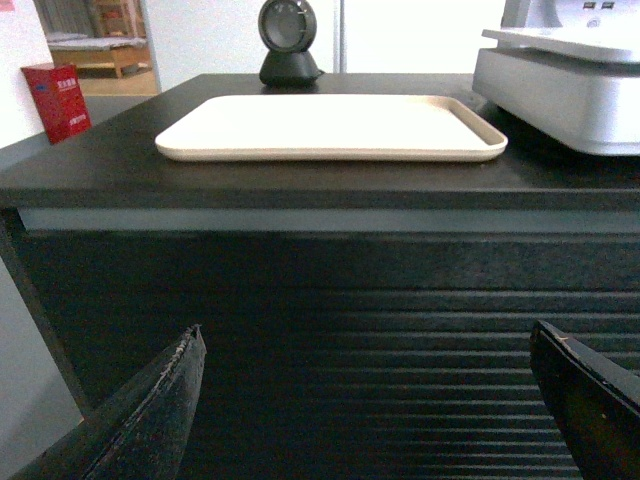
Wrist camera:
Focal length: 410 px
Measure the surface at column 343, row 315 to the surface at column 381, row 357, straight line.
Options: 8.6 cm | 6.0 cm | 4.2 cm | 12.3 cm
6.0 cm
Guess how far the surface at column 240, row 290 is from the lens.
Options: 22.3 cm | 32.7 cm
32.7 cm
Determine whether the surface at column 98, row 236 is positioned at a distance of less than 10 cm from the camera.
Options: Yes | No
No
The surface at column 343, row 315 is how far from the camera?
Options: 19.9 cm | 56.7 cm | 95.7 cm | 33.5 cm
33.5 cm
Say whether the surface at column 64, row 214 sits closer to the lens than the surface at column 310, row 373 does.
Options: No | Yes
Yes
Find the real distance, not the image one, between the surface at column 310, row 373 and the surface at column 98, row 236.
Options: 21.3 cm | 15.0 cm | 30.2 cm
21.3 cm
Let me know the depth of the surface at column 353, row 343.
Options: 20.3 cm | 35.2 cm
35.2 cm
